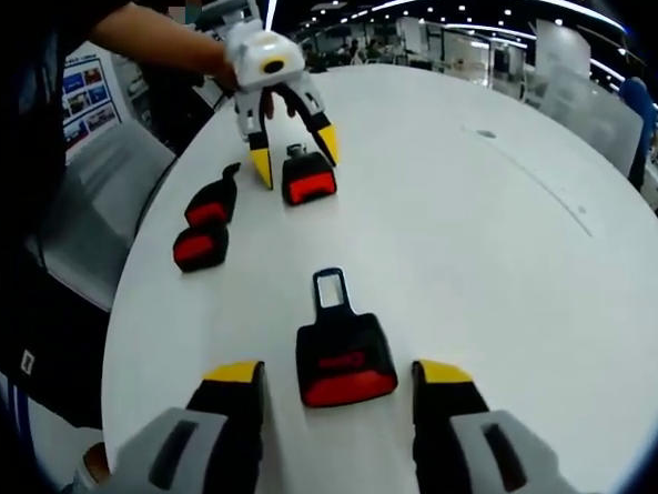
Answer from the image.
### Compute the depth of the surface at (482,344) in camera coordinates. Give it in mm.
approximately 117 millimeters

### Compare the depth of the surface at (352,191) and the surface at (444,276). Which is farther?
the surface at (352,191)

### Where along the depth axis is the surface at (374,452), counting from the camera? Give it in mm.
approximately 89 millimeters

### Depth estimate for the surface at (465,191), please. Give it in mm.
approximately 214 millimeters

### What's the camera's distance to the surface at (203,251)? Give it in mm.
approximately 180 millimeters

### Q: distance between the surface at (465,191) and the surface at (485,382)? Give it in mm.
approximately 188 millimeters

